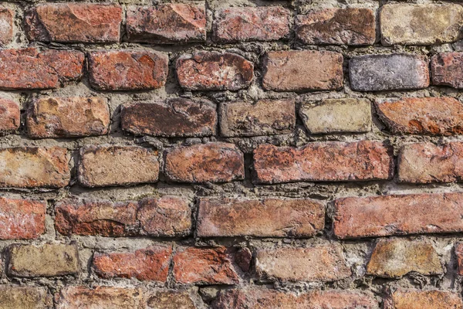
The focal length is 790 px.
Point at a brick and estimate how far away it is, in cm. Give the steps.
Pixel: (323, 162)
Edge pixels: (254, 165), (391, 159)
Apparent size = sqrt((391 - 254)^2 + (165 - 159)^2) = 137 px
Actual size ≈ 24.0 cm
Distance from the camera = focal length * actual size / apparent size = 790 * 24.0 / 137 = 138.4 cm
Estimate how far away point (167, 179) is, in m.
1.390
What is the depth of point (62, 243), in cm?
137.9
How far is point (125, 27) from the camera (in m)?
1.397
